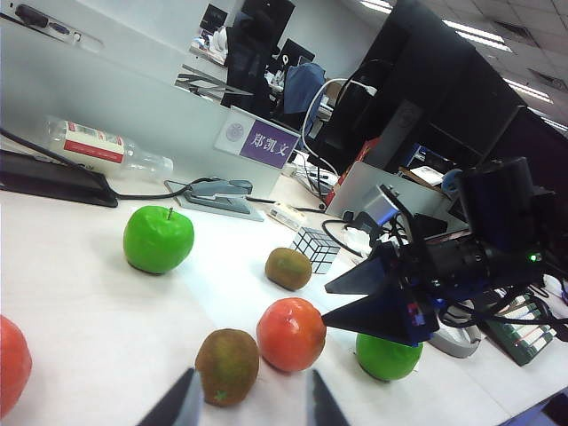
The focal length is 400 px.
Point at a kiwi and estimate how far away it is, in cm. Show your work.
Position in the image: (227, 357)
Edge pixels: (195, 367), (257, 367)
Span in pixels = 257 − 195 = 62 px
Actual span ≈ 5.5 cm
Distance = focal length × actual span ÷ span in pixels = 400 × 5.5 ÷ 62 = 35.5 cm
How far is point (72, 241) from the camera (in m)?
0.466
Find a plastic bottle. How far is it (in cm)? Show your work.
Position in the image: (109, 154)
Edge pixels: (47, 136), (171, 173)
Span in pixels = √((171 − 47)² + (173 − 136)²) = 129 px
Actual span ≈ 19.8 cm
Distance = focal length × actual span ÷ span in pixels = 400 × 19.8 ÷ 129 = 61.4 cm
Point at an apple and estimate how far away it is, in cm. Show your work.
Position in the image: (158, 234)
Edge pixels: (124, 231), (191, 248)
Span in pixels = √((191 − 124)² + (248 − 231)²) = 69 px
Actual span ≈ 7.8 cm
Distance = focal length × actual span ÷ span in pixels = 400 × 7.8 ÷ 69 = 45.2 cm
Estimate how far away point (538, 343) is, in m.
0.831
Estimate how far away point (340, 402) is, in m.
0.445
